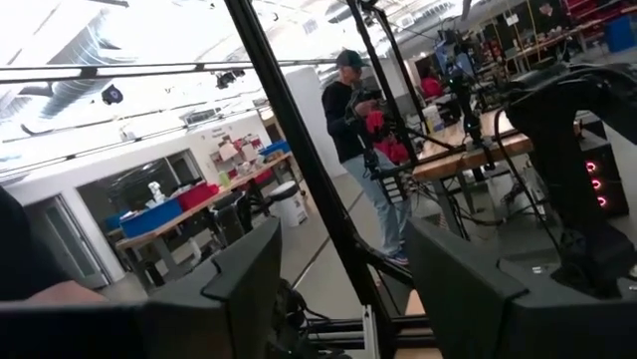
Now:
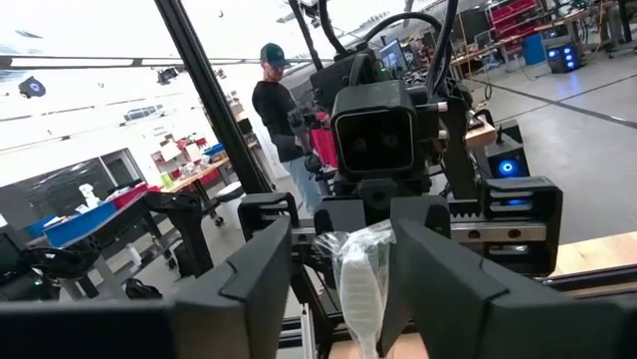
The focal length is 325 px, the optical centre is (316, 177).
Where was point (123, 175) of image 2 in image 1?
[185, 173]
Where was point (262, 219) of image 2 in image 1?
moved
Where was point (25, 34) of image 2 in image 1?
[107, 46]
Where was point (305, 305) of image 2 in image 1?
[367, 307]
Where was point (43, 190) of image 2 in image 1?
[119, 187]
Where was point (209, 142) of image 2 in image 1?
[263, 142]
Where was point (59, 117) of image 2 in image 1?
[132, 121]
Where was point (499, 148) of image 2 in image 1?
[581, 145]
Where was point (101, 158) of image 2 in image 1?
[166, 158]
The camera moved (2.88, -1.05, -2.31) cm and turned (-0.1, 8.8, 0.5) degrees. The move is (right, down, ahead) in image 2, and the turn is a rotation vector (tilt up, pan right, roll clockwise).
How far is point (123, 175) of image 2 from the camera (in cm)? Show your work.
Same point in image 1: (185, 173)
Lens distortion: small
Without the rotation = (185, 173) rotated by (0.1, -8.8, -0.5) degrees = (123, 174)
Disparity in y = 174 − 175 = -1 px, too small to triangulate
Depth by eye ≈ 443.5 cm
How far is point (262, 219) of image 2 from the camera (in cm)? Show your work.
Same point in image 1: it moved, so can't triangulate
Depth by eye ≈ 21.4 cm
